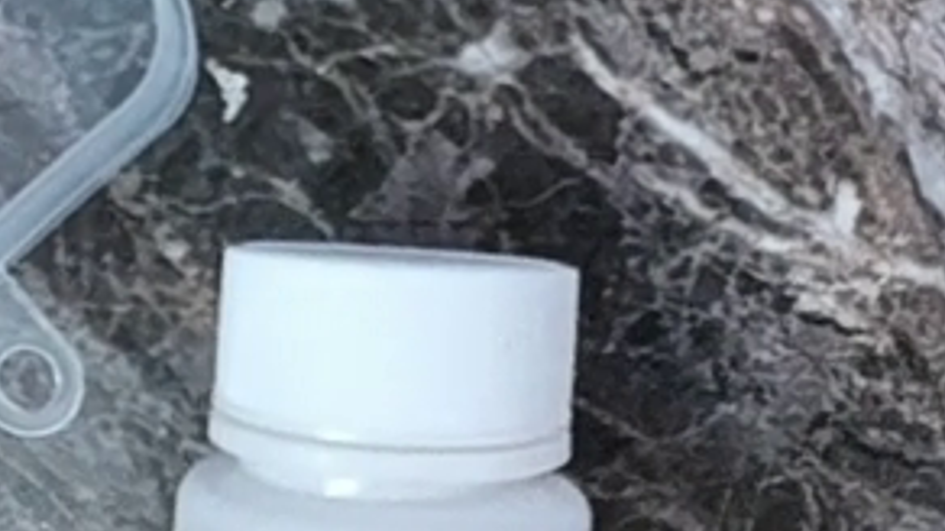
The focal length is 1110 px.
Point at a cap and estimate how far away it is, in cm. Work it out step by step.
Location: (357, 348)
Edges: (220, 344), (572, 373)
Size in pixels = sqrt((572 - 220)^2 + (373 - 344)^2) = 353 px
Real size: about 2.6 cm
Distance = focal length * real size / size in pixels = 1110 * 2.6 / 353 = 8.2 cm
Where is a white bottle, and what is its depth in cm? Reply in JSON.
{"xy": [377, 526], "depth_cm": 7.2}
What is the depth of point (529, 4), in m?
0.11
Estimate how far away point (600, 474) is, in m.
0.10
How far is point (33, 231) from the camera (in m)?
0.11
